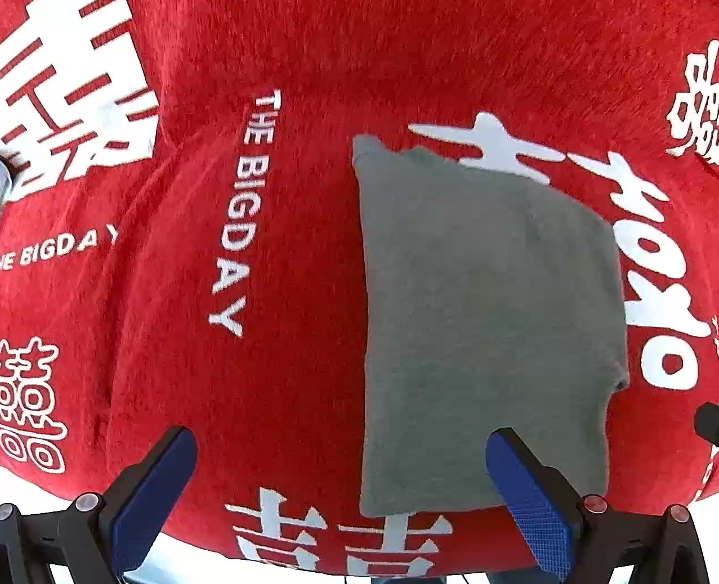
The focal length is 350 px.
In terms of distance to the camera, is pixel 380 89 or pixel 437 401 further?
pixel 380 89

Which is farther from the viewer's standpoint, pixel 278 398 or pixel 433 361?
pixel 278 398

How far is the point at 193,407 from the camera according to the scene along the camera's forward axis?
264 mm

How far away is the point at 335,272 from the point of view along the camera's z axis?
0.292 metres

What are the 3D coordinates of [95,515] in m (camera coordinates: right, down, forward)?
(-0.062, 0.051, 0.051)

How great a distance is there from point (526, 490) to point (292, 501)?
231 millimetres

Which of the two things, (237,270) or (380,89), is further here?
(380,89)

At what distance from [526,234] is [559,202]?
65 mm

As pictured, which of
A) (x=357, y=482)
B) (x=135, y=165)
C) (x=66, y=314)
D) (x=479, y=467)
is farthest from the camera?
(x=135, y=165)

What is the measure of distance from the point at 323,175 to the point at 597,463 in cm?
35.1

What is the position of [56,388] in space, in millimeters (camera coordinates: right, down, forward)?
(-345, 100, 272)

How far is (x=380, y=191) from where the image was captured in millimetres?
264

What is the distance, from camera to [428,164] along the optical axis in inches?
11.26

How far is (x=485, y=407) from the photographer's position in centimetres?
21.3

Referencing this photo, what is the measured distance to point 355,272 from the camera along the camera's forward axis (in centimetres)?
29.1

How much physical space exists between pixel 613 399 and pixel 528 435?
13.2cm

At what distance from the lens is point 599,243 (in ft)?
0.860

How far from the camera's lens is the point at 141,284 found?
1.031ft

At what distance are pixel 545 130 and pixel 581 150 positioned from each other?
54mm

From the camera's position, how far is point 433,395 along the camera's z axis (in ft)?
0.706

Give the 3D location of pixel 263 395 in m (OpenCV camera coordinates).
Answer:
(-0.077, 0.083, 0.264)

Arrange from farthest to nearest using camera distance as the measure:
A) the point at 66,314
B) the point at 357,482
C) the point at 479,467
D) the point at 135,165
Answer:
1. the point at 135,165
2. the point at 66,314
3. the point at 357,482
4. the point at 479,467

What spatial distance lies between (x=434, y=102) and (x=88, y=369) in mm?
484
